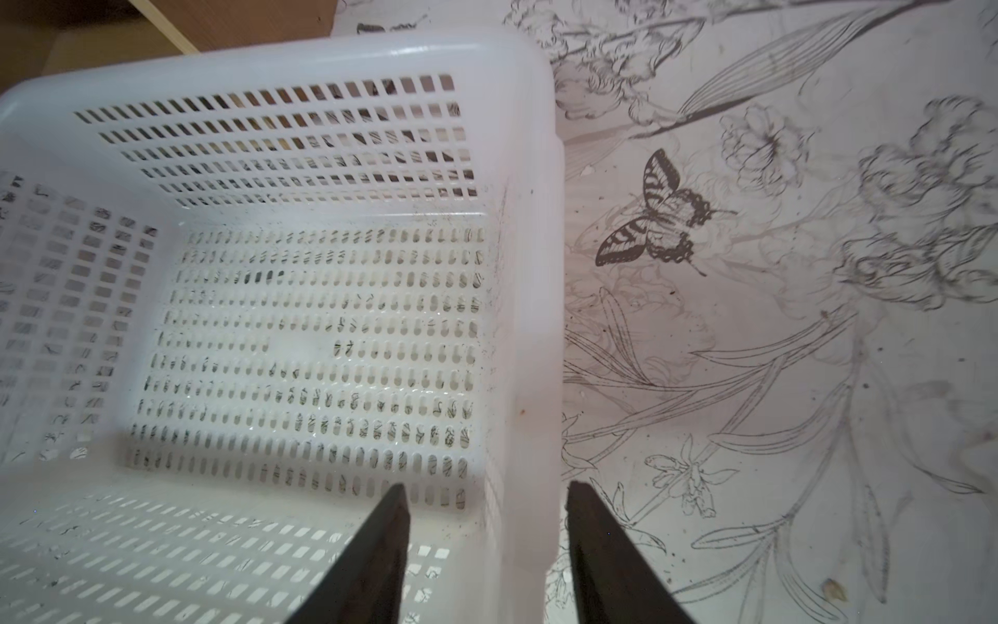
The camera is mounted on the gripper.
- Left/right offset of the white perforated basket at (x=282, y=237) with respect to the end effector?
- 17 cm left
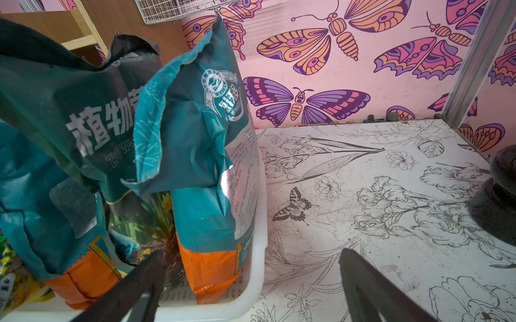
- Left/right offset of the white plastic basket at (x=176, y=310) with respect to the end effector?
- 7 cm left
